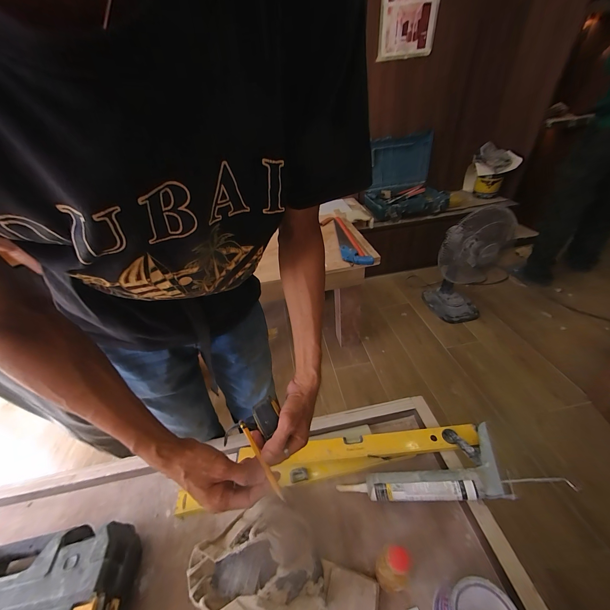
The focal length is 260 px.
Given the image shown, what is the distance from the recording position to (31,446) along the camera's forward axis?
134.7 cm

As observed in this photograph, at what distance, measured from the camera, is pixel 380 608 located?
48.4cm

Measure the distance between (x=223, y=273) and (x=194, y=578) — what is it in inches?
23.75

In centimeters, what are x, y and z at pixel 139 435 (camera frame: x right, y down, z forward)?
(-19.7, 15.6, 30.5)

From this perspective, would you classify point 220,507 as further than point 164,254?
Yes

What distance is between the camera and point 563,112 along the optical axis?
1514mm

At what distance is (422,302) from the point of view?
64.18 inches

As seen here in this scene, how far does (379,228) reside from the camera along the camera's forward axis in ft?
6.925

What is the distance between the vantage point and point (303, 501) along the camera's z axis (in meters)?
0.616

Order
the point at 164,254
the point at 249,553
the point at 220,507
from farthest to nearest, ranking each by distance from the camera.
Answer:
the point at 249,553 > the point at 220,507 > the point at 164,254

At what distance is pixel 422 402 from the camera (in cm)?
72.5

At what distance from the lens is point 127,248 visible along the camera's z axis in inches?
8.09

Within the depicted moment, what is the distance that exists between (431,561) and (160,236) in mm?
766

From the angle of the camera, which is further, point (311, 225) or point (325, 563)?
point (325, 563)

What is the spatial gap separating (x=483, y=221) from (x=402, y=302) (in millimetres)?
603

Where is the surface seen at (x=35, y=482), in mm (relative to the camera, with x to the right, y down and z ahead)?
(-679, 448, 646)

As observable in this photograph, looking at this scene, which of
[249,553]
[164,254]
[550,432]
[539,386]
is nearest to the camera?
[164,254]

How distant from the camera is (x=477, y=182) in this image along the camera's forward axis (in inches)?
70.17

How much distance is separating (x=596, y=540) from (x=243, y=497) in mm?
1227

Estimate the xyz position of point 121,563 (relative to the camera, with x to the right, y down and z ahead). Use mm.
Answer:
(-353, 497, 493)

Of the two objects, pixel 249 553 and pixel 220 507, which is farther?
pixel 249 553

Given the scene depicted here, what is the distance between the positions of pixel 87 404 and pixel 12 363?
0.080 metres

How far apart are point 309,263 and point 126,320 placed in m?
0.289
